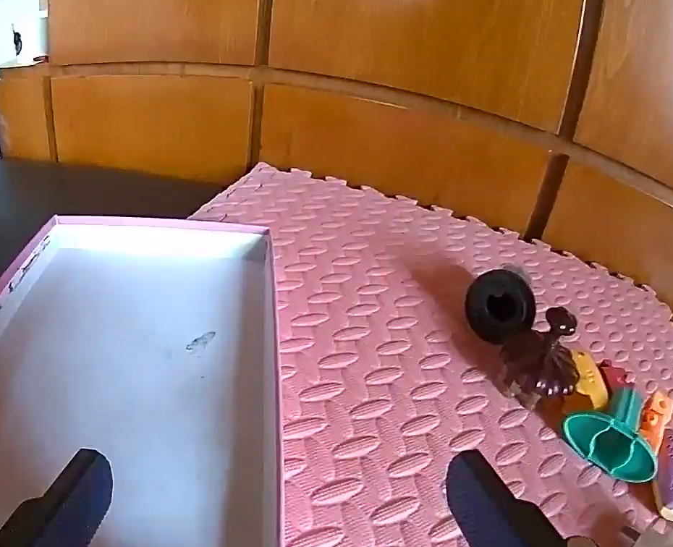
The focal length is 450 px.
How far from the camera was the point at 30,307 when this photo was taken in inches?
10.14

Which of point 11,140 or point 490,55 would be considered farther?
point 11,140

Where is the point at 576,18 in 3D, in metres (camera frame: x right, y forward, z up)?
(0.279, 0.393, 0.294)

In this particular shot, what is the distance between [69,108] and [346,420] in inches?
26.07

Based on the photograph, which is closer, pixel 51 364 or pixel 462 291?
pixel 51 364

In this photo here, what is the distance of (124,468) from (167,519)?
3.5cm

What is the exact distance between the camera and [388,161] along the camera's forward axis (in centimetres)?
54.0

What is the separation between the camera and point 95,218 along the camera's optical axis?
0.318 m

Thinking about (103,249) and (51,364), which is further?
(103,249)

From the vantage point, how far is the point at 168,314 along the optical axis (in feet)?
0.925

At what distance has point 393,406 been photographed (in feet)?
0.850

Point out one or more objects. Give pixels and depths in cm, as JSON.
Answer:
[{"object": "textured pink foam mat", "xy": [397, 471], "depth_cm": 21.9}, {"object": "shallow pink-edged box", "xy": [115, 399], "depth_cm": 21.4}, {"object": "teal funnel", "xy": [611, 446], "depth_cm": 23.9}]

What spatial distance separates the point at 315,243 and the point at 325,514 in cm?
26.2

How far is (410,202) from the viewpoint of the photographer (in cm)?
54.6

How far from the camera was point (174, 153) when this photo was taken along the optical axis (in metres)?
0.598

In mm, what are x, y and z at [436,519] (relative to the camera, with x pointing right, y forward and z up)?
(54, 198, -122)

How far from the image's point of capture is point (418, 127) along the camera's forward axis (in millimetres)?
509

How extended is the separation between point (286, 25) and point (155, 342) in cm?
41.5
